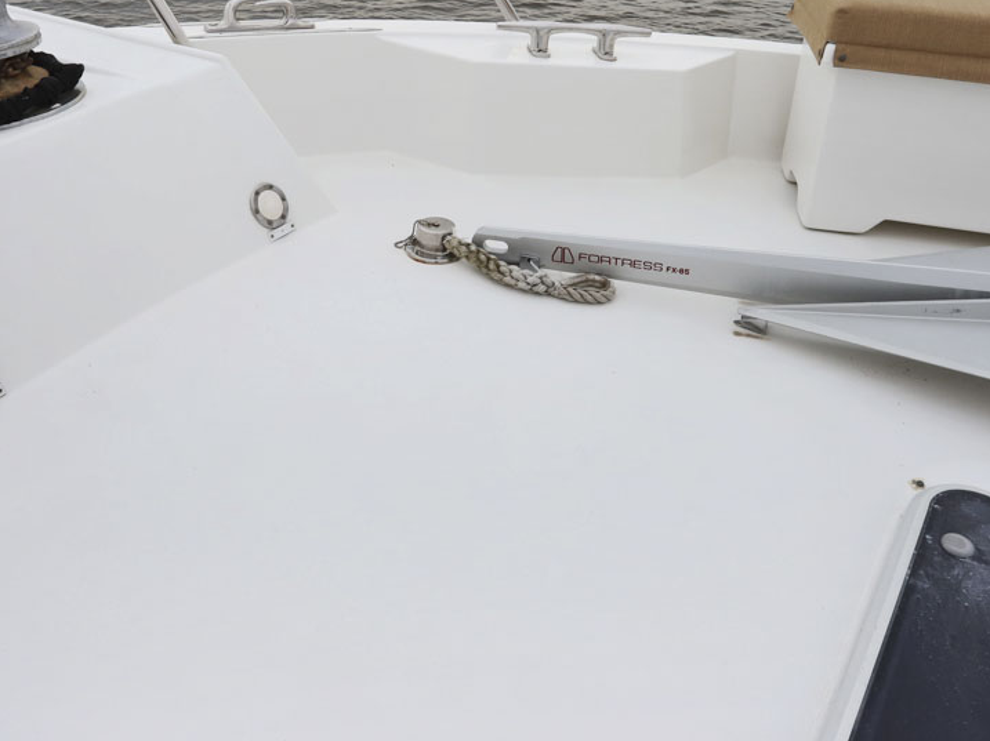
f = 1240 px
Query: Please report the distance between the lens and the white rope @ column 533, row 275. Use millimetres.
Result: I'd say 1480 mm.
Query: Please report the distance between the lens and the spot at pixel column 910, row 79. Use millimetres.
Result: I'd say 1561 mm.
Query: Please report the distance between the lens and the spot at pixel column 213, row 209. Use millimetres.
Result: I'd say 1514 mm.
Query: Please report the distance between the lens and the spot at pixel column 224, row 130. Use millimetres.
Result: I'd say 1538 mm.
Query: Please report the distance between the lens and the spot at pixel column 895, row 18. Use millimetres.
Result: I'd say 1513 mm.
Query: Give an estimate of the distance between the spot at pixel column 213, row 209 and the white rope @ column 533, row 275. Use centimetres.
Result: About 39.7 cm, straight-line.
